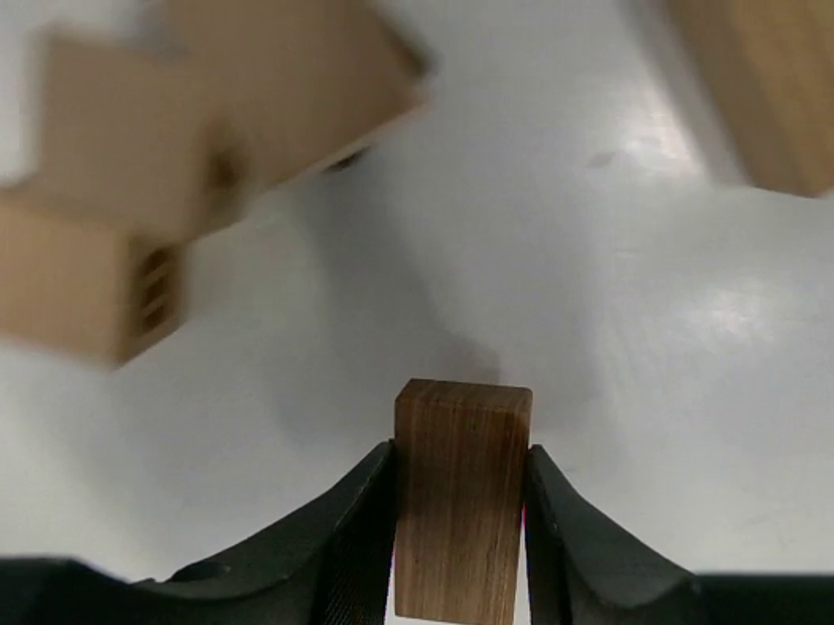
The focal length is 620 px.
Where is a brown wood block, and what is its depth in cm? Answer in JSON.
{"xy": [462, 432], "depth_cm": 13.5}
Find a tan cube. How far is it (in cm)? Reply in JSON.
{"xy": [73, 284], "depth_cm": 11.3}
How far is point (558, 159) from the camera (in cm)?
13.6
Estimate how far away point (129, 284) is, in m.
0.12
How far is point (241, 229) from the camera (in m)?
0.14
